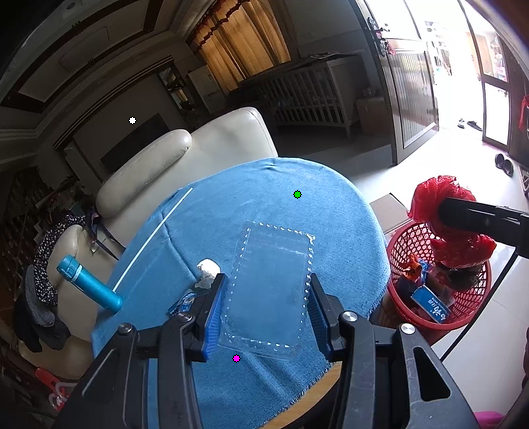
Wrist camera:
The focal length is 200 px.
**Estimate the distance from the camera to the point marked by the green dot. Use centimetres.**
about 44.5 cm

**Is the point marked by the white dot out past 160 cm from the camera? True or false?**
true

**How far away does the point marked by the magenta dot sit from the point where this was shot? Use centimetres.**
about 24.0 cm

